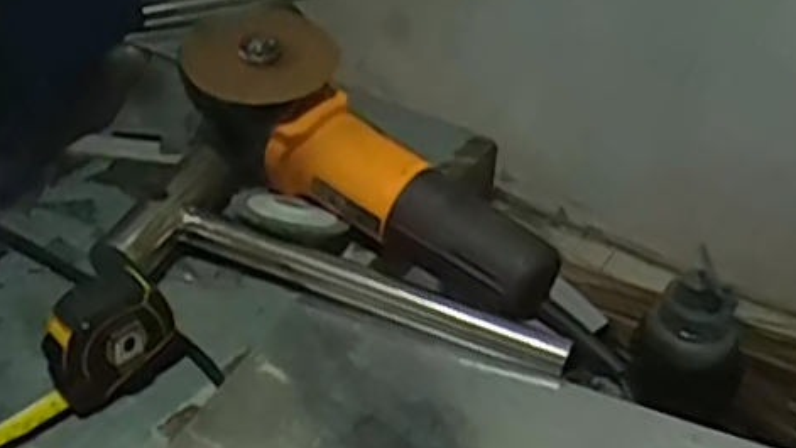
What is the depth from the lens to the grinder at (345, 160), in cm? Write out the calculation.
Edge pixels: (209, 17), (526, 318)
True size across the line of sight ≈ 28.8 cm
Apparent size = √((526 − 209)² + (318 − 17)²) = 437 px
Focal length ≈ 1040 px
Depth = focal length × true size ÷ apparent size = 1040 × 28.8 ÷ 437 = 68.5 cm
